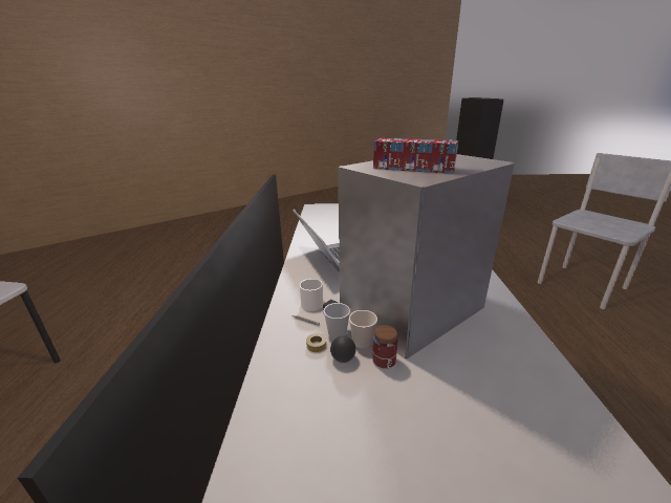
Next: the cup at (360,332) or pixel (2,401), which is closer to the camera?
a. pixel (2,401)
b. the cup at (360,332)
b.
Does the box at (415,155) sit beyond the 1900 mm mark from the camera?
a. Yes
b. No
b.
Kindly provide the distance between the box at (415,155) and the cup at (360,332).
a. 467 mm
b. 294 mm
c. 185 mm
a.
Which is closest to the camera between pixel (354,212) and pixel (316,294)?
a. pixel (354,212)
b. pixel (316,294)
a.
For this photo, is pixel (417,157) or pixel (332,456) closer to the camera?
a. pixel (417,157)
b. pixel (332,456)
b.
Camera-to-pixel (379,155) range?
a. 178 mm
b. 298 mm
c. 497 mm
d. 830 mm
d.
